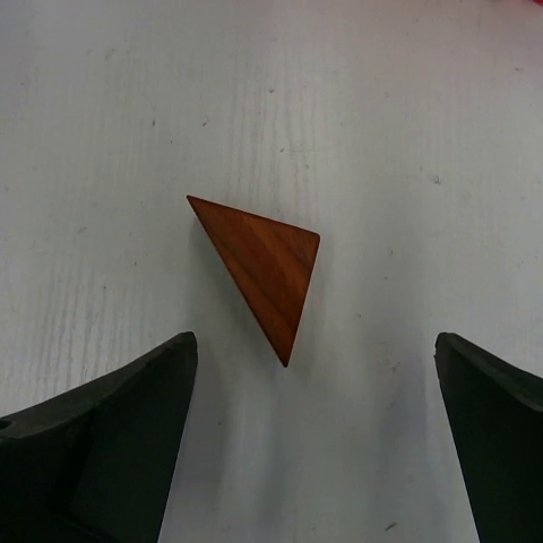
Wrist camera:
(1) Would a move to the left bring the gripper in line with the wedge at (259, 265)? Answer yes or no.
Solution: yes
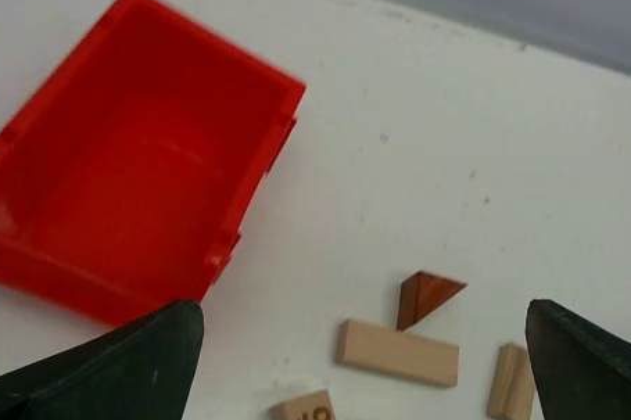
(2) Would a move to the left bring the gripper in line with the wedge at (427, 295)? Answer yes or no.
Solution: no
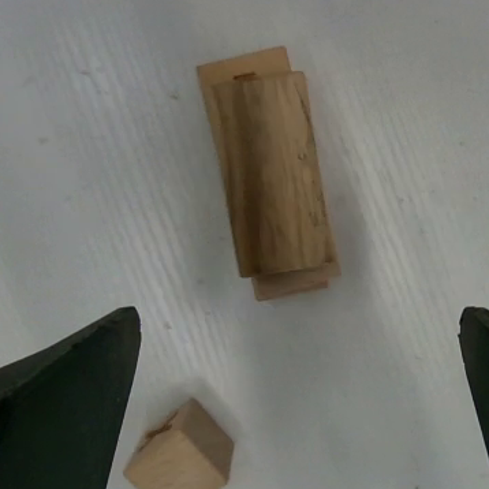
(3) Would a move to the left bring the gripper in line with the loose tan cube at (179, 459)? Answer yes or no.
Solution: yes
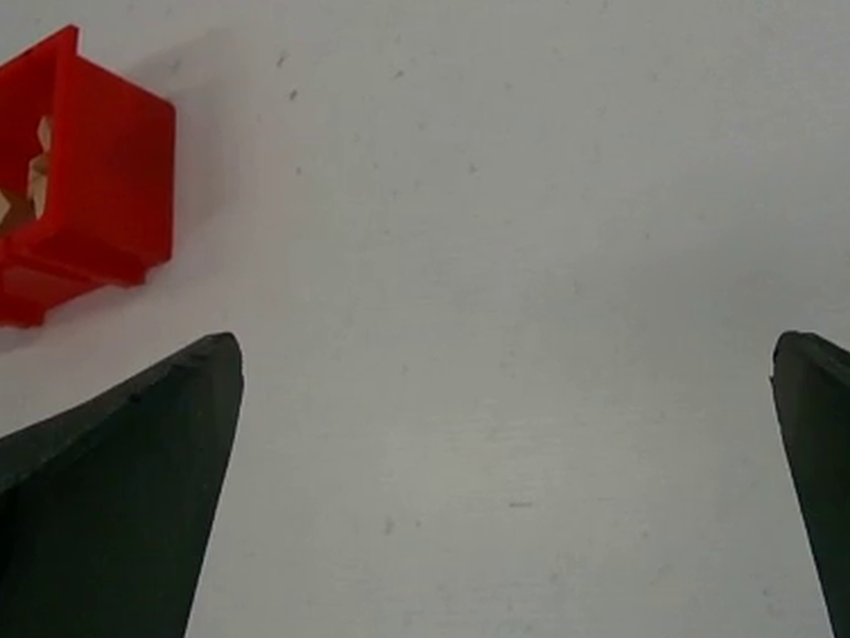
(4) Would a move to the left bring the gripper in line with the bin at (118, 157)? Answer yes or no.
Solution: yes
